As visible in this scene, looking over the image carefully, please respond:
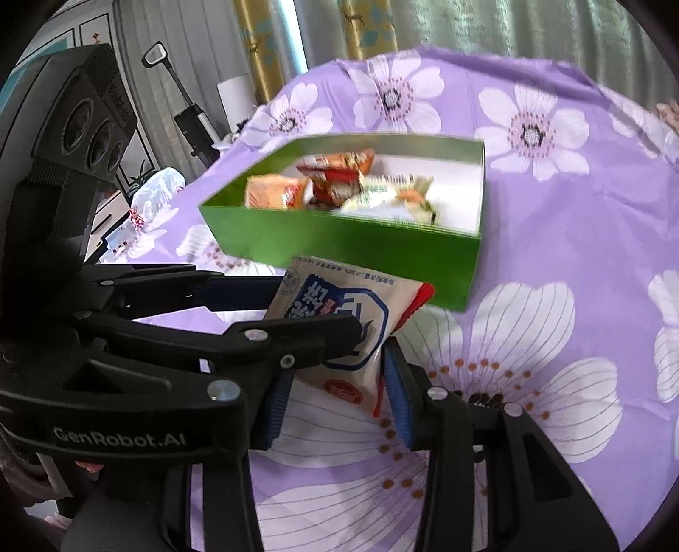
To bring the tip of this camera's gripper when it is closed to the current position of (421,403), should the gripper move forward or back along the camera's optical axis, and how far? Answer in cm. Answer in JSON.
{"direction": "back", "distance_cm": 5.8}

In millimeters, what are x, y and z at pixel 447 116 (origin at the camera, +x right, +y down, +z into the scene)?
(209, -315, 408)

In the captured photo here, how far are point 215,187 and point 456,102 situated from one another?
1.635ft

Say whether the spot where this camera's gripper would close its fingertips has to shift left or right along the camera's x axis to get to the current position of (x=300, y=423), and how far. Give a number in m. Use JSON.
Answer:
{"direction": "left", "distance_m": 0.026}

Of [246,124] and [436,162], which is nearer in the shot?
[436,162]

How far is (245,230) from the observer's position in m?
0.228

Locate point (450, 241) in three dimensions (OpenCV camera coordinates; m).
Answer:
(0.062, -0.021, 0.139)

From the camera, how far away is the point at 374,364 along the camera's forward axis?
0.337ft

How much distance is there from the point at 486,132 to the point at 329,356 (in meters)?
0.491

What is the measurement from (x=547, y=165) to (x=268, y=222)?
44.0cm

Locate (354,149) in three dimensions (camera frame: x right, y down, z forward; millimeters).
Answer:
(18, -175, 326)

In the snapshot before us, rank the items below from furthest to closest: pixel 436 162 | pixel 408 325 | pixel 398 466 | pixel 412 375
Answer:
pixel 436 162, pixel 408 325, pixel 398 466, pixel 412 375

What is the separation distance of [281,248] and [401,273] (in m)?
0.107

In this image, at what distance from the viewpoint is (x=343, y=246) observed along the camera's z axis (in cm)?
18.3

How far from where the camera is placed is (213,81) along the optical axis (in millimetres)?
1027

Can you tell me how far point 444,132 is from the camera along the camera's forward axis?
0.428 meters

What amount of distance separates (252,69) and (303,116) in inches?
30.79

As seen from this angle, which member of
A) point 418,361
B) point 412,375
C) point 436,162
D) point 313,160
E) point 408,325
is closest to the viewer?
point 412,375

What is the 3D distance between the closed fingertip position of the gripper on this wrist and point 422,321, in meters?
0.073

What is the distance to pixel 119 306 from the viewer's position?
85mm

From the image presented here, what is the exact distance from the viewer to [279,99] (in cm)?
59.5

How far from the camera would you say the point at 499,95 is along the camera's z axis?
0.329m

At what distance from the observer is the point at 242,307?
0.132 meters

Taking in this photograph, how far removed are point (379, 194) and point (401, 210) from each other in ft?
0.173

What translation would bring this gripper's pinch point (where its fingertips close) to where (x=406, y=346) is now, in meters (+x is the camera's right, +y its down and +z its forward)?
(0.042, 0.009, 0.035)

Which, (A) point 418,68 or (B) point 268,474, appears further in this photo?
(A) point 418,68
